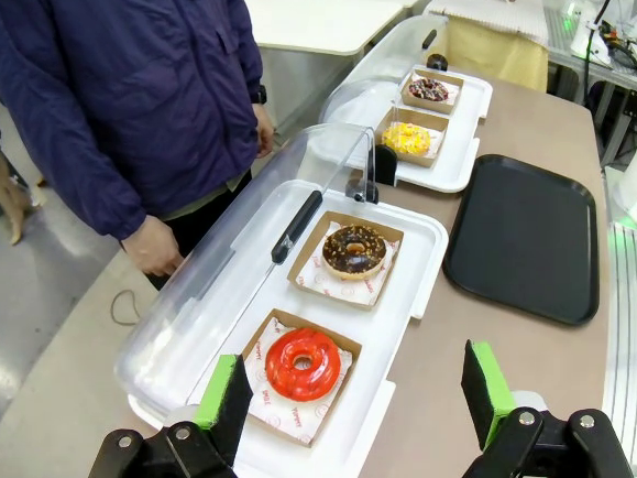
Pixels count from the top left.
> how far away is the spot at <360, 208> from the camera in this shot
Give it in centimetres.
64.9 cm
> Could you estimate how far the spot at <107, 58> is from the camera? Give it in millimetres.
476 mm
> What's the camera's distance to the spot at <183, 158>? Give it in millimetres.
643 mm
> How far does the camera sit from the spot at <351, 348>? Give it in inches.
19.0 in
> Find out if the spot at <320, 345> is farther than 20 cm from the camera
yes
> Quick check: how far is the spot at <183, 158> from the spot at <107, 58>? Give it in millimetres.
218 mm
